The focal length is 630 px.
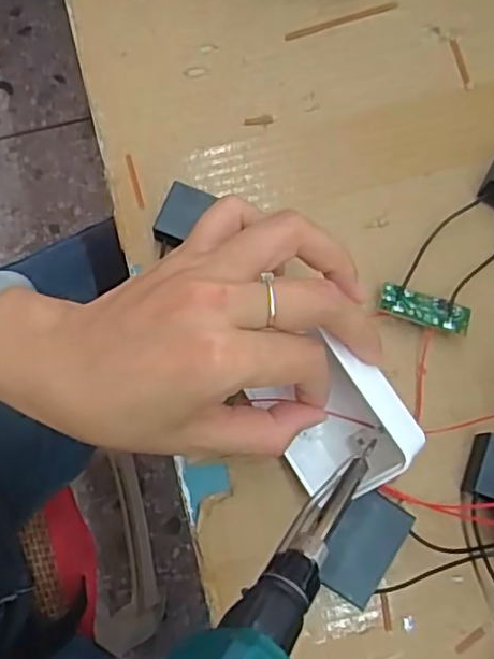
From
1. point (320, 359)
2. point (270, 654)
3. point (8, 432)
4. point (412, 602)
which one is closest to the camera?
point (270, 654)

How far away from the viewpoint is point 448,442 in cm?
31.9

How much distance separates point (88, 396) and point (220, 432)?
0.191 ft

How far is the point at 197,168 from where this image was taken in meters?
0.342

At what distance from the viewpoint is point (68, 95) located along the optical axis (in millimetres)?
1180

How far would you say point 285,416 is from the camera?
0.277m

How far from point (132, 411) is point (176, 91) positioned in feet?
0.656

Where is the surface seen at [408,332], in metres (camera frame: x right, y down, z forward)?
(0.081, 0.002, 0.328)

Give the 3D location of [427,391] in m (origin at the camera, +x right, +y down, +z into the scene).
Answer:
(0.090, 0.031, 0.322)

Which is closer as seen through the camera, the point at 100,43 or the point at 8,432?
the point at 100,43

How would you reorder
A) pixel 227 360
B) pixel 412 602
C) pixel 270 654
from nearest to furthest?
pixel 270 654, pixel 227 360, pixel 412 602

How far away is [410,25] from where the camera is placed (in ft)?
1.226

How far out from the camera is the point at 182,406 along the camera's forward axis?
233 mm

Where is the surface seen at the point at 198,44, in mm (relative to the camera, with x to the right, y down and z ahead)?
(-28, -160, 359)

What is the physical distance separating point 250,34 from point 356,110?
0.245ft

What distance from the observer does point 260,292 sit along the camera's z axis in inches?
9.51

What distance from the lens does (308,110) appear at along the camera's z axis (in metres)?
0.355

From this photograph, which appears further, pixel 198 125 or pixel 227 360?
pixel 198 125

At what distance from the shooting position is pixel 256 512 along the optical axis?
0.306m

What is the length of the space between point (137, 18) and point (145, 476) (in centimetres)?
81.1

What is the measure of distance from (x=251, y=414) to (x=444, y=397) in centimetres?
10.9

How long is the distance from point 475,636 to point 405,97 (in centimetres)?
28.0

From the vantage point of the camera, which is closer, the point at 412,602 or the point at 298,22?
the point at 412,602
